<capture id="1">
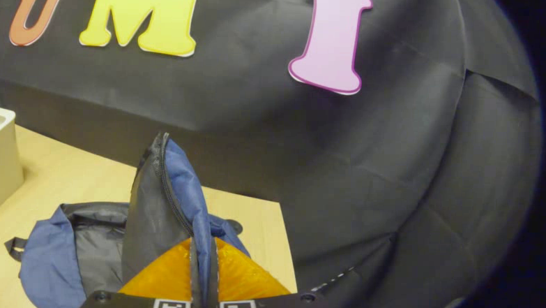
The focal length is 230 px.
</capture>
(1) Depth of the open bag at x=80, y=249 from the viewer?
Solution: 241 millimetres
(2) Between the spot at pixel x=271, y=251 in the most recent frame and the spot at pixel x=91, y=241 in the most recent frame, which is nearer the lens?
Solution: The spot at pixel x=91, y=241 in the most recent frame
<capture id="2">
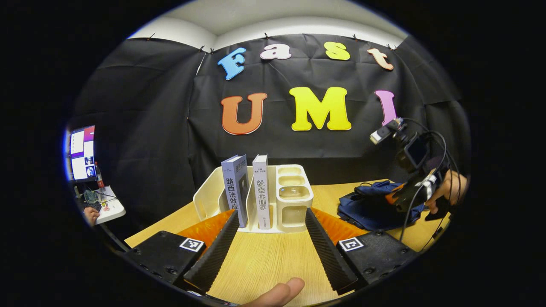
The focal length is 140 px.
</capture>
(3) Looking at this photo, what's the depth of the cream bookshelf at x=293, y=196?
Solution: 374 millimetres
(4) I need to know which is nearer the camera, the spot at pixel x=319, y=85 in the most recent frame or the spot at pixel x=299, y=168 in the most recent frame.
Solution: The spot at pixel x=299, y=168 in the most recent frame
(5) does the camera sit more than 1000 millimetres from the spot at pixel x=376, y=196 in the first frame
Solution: No
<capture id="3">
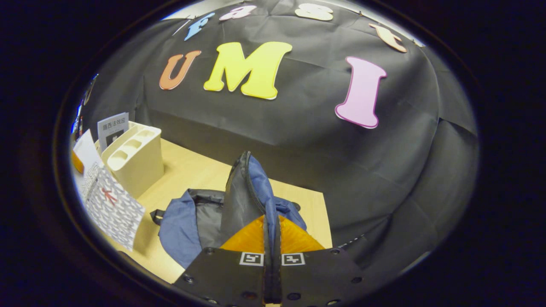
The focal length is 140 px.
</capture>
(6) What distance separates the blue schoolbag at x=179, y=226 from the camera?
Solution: 262 millimetres
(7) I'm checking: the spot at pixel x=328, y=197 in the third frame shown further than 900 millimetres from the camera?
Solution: No
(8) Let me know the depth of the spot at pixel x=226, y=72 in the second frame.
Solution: 776 millimetres
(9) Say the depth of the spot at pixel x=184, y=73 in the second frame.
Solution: 687 millimetres
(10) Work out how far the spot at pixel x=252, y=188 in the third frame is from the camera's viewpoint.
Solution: 157 millimetres
